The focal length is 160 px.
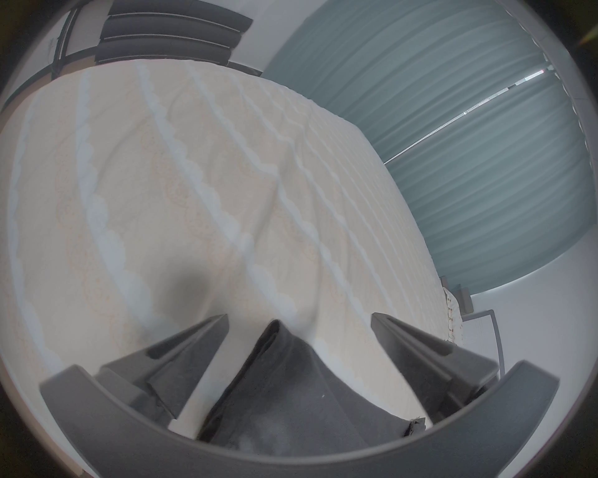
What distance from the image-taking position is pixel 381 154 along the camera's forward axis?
1.21 m

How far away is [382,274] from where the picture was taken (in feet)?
0.87

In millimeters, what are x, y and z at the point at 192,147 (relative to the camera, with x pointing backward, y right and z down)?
(-119, -96, -83)

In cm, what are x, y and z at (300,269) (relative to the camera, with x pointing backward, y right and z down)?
(-14.7, 0.2, 2.8)

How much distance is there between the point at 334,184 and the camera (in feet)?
0.87

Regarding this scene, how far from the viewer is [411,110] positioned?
909 millimetres

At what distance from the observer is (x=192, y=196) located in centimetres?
10.6

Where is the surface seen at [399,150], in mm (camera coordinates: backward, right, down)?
(-1119, 851, -740)

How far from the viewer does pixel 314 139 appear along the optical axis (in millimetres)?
301

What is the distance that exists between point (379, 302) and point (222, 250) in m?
0.24

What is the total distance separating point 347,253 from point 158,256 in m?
0.20

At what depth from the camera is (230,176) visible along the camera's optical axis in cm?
13.7

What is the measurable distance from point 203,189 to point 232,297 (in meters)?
0.09

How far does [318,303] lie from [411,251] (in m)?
0.53

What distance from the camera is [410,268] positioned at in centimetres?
42.4

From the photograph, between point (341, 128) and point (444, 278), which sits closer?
point (341, 128)

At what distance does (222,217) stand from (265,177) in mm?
70

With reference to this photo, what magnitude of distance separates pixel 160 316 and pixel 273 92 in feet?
1.39

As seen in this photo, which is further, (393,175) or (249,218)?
(393,175)

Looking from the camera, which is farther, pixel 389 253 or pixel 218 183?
pixel 389 253

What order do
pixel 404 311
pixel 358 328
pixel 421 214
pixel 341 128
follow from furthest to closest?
pixel 421 214 > pixel 341 128 > pixel 404 311 > pixel 358 328

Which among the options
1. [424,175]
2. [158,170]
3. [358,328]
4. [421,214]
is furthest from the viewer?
[421,214]

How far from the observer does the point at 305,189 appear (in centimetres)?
20.3
